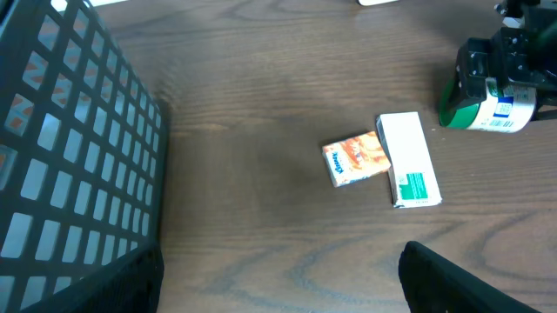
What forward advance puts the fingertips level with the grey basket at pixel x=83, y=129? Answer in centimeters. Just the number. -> 15.2
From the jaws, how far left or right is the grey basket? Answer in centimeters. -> left by 16.6
